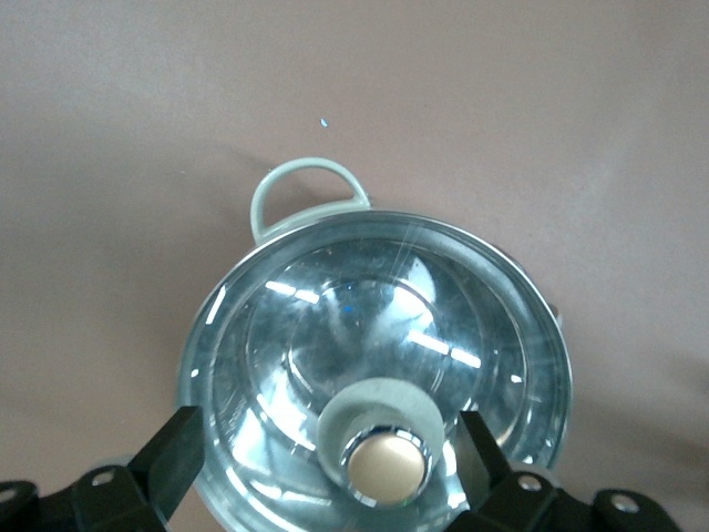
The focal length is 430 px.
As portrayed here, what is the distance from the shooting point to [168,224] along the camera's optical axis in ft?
1.206

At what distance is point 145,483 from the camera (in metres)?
0.112

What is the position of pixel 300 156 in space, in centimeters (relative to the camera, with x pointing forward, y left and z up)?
(36.4, 4.9, 9.7)

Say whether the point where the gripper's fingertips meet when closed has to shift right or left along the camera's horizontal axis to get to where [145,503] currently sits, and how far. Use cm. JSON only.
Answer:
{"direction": "left", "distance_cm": 3.4}

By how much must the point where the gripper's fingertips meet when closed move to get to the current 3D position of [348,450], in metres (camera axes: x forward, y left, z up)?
(0.037, -0.006, -0.022)

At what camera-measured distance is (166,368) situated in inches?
15.25

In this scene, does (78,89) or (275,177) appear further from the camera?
(78,89)

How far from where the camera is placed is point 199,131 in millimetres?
357

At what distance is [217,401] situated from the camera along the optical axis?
10.77 inches

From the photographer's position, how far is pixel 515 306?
0.838 feet

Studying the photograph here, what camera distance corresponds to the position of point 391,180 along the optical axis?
14.61 inches

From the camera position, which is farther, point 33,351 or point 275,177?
point 33,351

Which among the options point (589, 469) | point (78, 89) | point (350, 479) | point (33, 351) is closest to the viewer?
point (350, 479)

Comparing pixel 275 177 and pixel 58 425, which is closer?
pixel 275 177

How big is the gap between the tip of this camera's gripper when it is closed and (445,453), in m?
0.119

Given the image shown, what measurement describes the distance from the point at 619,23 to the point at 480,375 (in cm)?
31.8

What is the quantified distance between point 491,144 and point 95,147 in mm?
335

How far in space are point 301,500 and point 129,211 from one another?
0.887 feet

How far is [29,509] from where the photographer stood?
0.096 meters

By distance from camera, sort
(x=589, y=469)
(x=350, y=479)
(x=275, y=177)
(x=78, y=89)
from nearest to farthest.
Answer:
(x=350, y=479) < (x=275, y=177) < (x=78, y=89) < (x=589, y=469)

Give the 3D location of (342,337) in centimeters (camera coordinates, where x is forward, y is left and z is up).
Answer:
(35.4, 1.2, -5.5)

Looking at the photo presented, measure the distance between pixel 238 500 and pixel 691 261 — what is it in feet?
1.428

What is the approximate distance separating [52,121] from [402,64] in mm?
293

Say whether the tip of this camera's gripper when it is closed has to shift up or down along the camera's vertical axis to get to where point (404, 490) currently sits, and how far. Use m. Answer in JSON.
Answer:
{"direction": "down", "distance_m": 0.042}

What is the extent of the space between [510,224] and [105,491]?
0.356 m

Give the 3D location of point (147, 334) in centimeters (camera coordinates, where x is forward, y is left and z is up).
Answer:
(38.1, 18.8, -5.7)

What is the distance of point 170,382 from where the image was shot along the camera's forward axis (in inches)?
15.33
